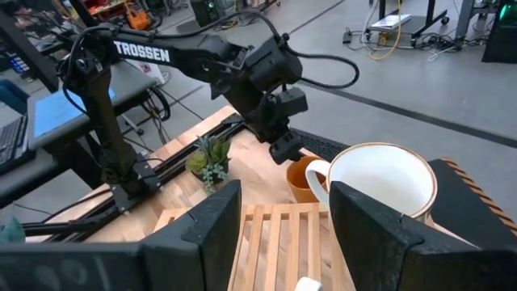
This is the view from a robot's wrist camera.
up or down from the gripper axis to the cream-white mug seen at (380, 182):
down
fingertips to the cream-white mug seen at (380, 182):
6 in
